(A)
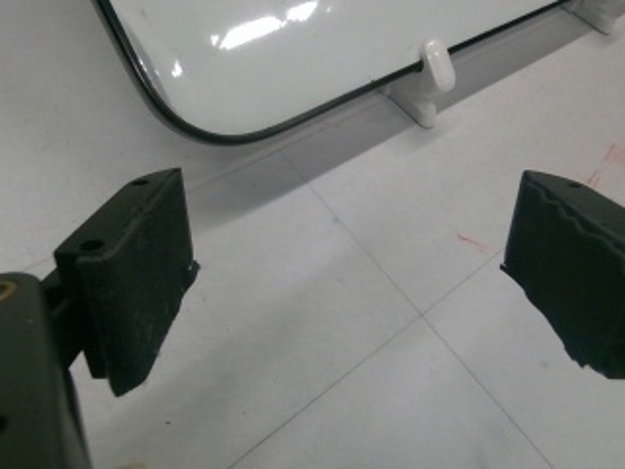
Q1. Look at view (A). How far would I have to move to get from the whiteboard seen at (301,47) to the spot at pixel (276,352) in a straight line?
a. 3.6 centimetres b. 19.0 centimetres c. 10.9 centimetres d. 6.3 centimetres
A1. c

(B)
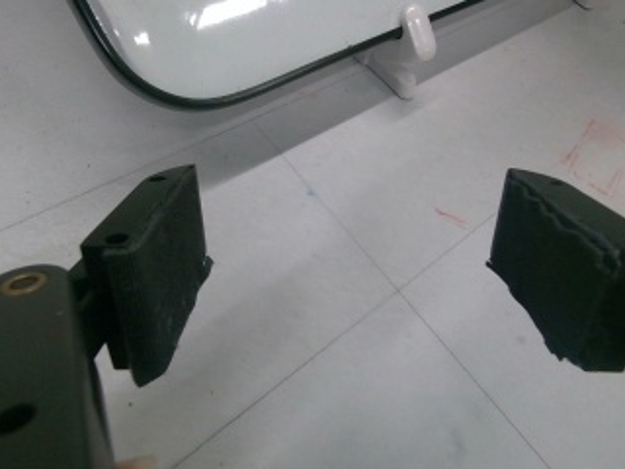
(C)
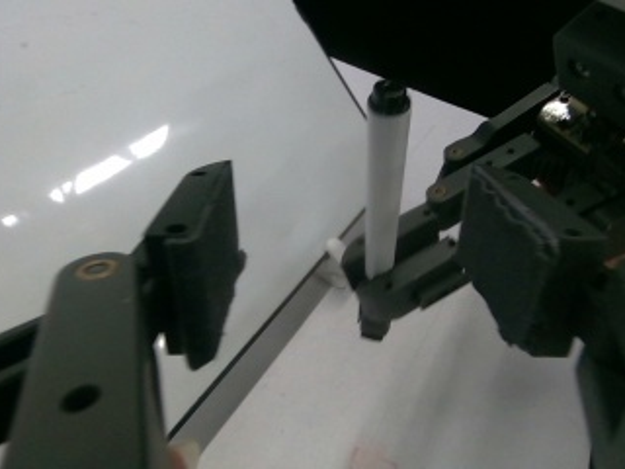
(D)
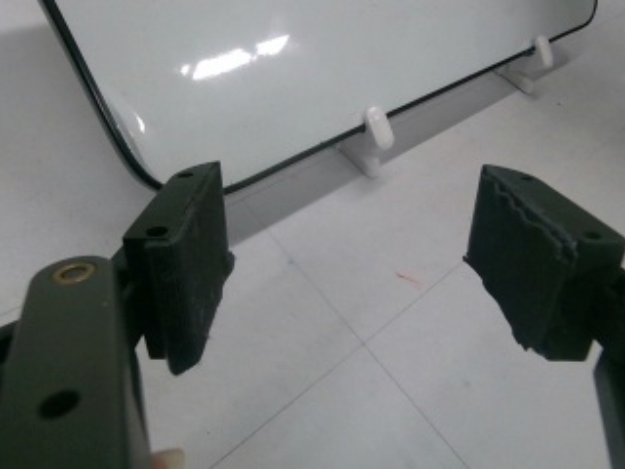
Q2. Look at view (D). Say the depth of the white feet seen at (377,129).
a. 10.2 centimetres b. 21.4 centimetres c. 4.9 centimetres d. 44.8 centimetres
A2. b

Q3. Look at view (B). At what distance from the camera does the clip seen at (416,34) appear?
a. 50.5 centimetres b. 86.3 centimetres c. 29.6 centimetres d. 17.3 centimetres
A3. d

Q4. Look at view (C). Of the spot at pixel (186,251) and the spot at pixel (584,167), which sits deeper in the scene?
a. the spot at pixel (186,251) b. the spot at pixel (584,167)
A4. b

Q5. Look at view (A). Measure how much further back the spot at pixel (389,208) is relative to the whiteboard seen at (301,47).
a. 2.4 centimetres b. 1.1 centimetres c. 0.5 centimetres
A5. a

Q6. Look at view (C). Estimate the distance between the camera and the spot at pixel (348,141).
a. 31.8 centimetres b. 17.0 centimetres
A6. a

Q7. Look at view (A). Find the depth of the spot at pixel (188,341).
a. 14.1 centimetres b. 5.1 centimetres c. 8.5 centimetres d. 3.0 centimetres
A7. a

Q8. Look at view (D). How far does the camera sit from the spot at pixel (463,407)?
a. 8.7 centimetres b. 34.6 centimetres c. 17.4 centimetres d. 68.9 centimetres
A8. c

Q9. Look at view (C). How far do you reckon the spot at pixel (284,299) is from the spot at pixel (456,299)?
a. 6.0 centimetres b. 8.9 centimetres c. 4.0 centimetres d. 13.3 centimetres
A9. d

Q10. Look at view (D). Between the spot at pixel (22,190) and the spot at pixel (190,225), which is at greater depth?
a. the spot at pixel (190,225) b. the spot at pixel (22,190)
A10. b

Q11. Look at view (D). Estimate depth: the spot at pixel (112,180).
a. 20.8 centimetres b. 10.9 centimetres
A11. a

